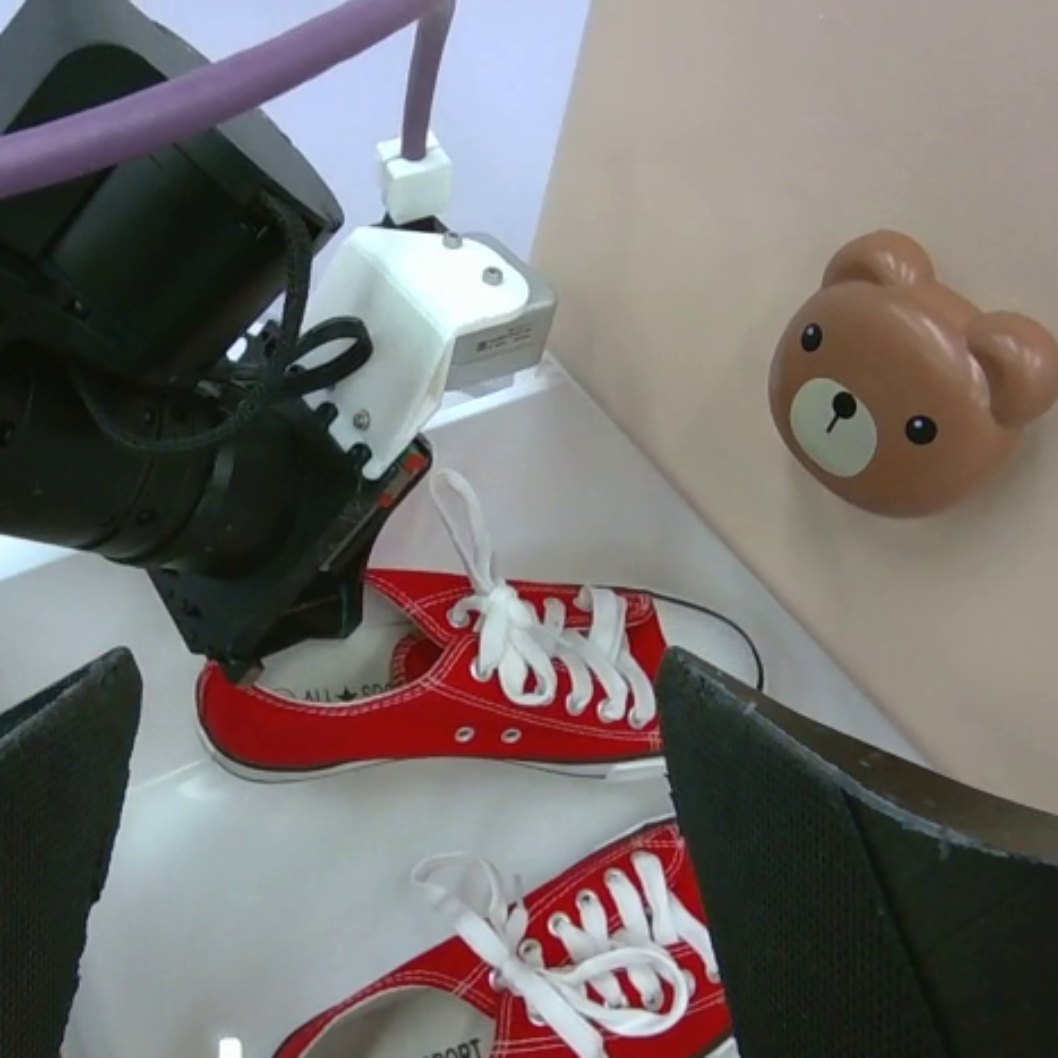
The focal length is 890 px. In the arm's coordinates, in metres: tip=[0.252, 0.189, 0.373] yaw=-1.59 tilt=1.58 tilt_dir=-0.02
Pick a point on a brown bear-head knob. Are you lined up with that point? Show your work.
Brown bear-head knob: at (909, 390)
Going straight down, the gripper lands at: (351, 1009)
Offset right in the image ≈ 0.102 m
Offset up in the image ≈ 0.055 m
Image right, in the arm's axes = (cos(yaw), sin(yaw)) = (cos(-1.59), sin(-1.59)) = (-0.019, -1.000)
Image up, in the arm's axes = (-sin(yaw), cos(yaw)) = (1.000, -0.019)
Move = offset right · image right + offset up · image up = 0.102 · (-0.019, -1.000) + 0.055 · (1.000, -0.019) = (0.053, -0.103) m
Goal = tip + move = (0.252, 0.189) + (0.053, -0.103) = (0.305, 0.086) m
Distance to move = √(0.053² + (-0.103)²) = 0.116 m
Lined up (within 0.02 m)? 0.116 ≥ 0.02, so no
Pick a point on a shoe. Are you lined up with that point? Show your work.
Shoe: at (481, 667)
Going straight down, the gripper lands at: (351, 1009)
Offset right in the image ≈ 0.043 m
Offset up in the image ≈ 0.100 m
Image right, in the arm's axes = (cos(yaw), sin(yaw)) = (cos(-1.59), sin(-1.59)) = (-0.019, -1.000)
Image up, in the arm's axes = (-sin(yaw), cos(yaw)) = (1.000, -0.019)
Move = offset right · image right + offset up · image up = 0.043 · (-0.019, -1.000) + 0.100 · (1.000, -0.019) = (0.099, -0.045) m
Goal = tip + move = (0.252, 0.189) + (0.099, -0.045) = (0.351, 0.144) m
Distance to move = √(0.099² + (-0.045)²) = 0.109 m
Lined up (within 0.02 m)? 0.109 ≥ 0.02, so no
